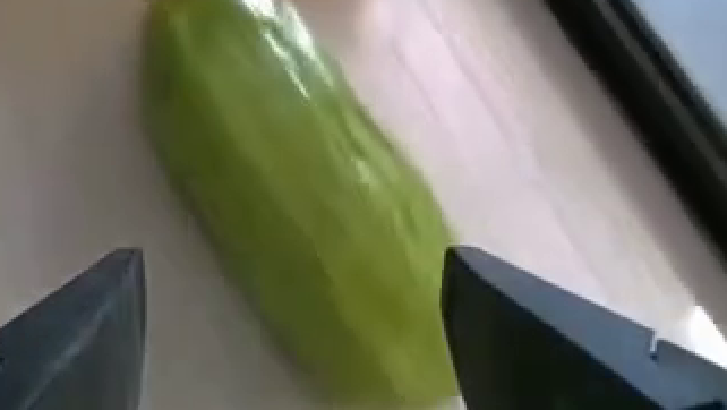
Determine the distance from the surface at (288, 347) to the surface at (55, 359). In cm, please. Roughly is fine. Just about 12cm.
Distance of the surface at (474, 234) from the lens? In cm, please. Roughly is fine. 22cm from the camera.
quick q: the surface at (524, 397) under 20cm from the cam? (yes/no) Yes
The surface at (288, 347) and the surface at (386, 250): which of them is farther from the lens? The surface at (288, 347) sits farther back.
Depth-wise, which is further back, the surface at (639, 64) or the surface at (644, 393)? The surface at (639, 64) is the farther one.
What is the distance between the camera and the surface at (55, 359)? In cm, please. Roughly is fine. Around 7cm.
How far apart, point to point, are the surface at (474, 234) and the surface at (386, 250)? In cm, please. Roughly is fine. Approximately 7cm.
